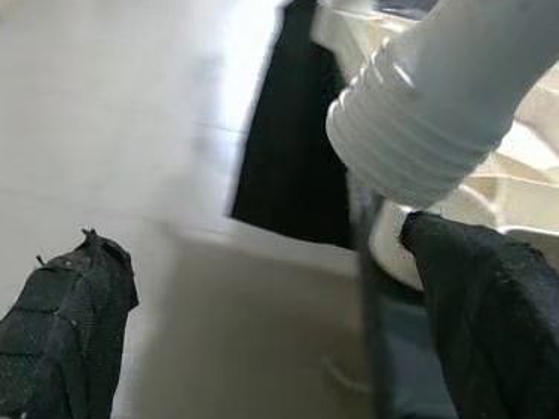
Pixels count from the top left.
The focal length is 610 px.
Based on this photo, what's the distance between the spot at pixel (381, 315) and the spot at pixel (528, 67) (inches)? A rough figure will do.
5
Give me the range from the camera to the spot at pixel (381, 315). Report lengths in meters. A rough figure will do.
0.28
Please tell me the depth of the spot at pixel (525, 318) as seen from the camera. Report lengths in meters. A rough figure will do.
0.07
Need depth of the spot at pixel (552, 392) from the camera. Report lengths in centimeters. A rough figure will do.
7
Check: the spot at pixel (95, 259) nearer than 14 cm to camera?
Yes
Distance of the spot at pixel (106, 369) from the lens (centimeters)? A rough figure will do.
8
